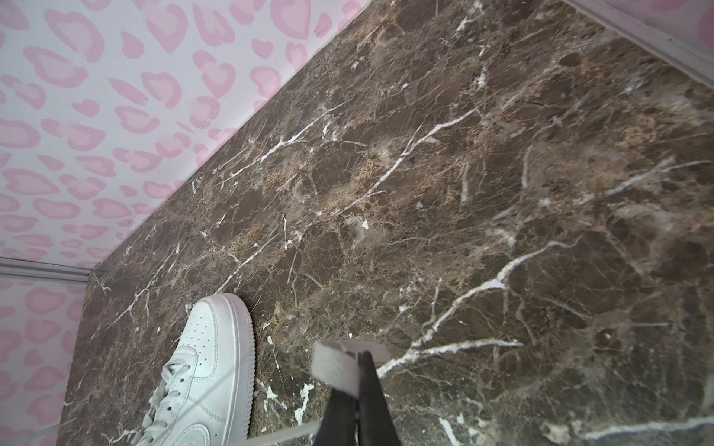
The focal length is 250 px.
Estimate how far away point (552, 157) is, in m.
0.229
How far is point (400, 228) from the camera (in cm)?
28.2
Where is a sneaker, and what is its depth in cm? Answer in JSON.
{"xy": [202, 400], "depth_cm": 27.4}
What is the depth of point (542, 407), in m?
0.186
